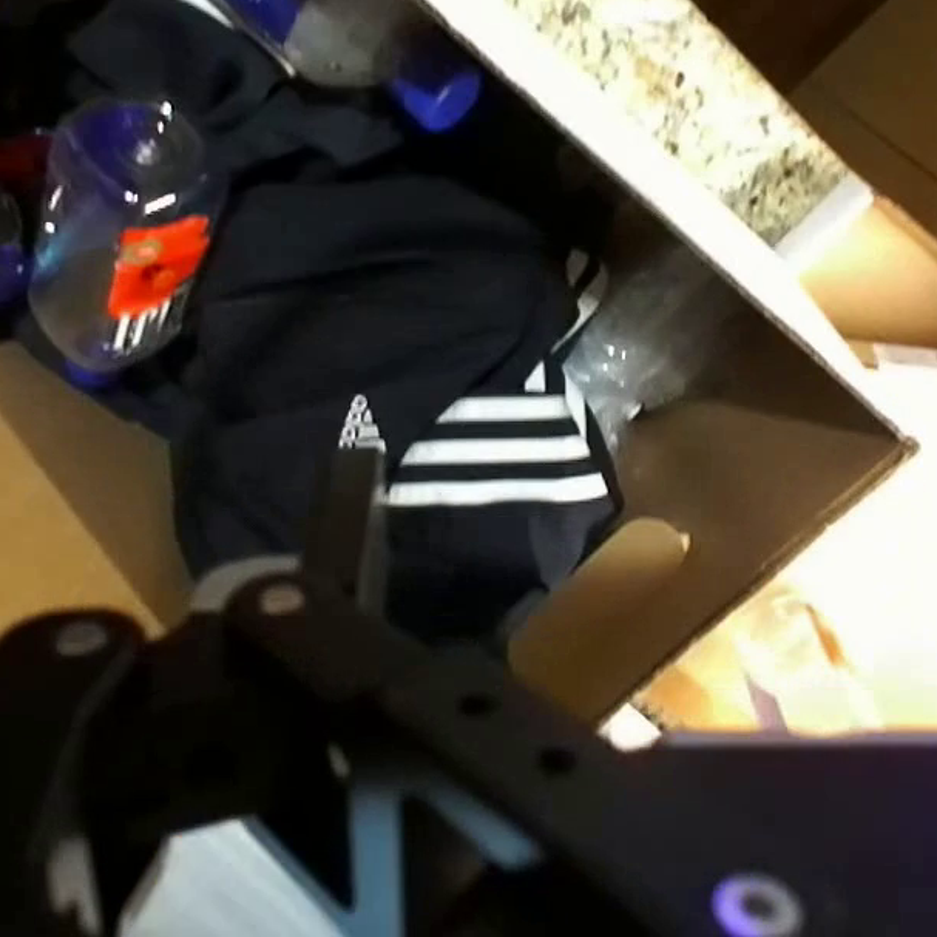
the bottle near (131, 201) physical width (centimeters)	7.5
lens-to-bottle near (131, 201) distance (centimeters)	46.1
